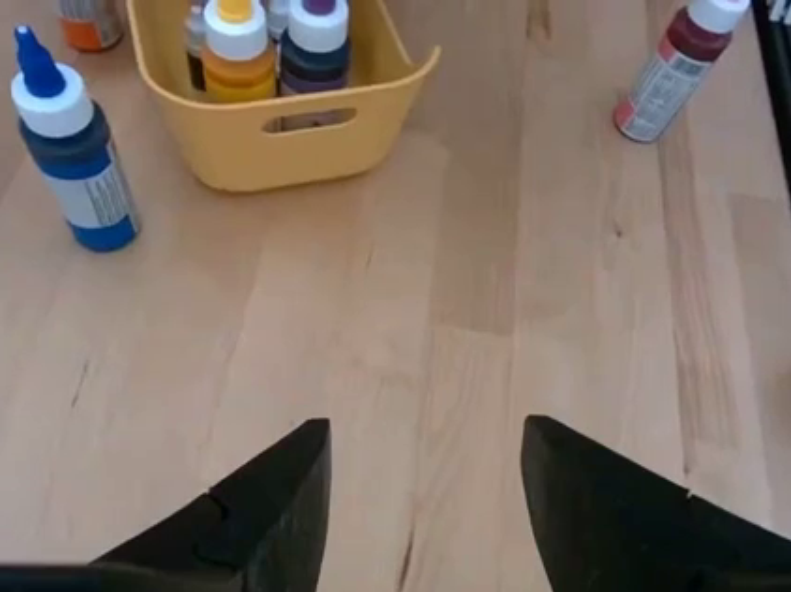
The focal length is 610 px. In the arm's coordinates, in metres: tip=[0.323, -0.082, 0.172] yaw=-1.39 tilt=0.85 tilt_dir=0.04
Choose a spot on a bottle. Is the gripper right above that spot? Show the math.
Bottle: pixel (64, 128)
Going straight down, the gripper lands at: (339, 578)
Error right in the picture ≈ -0.124 m
Error up in the picture ≈ 0.158 m
Picture right, in the arm's axes = (cos(yaw), sin(yaw)) = (cos(-1.39), sin(-1.39)) = (0.180, -0.984)
Picture up, in the arm's axes = (-sin(yaw), cos(yaw)) = (0.984, 0.180)
Move = error right × picture right + error up × picture up = -0.124 × (0.180, -0.984) + 0.158 × (0.984, 0.180) = (0.133, 0.150) m
Goal = tip + move = (0.323, -0.082) + (0.133, 0.150) = (0.456, 0.068) m
Distance to move = √(0.133² + 0.150²) = 0.200 m
Lined up (within 0.02 m)? 0.200 ≥ 0.02, so no
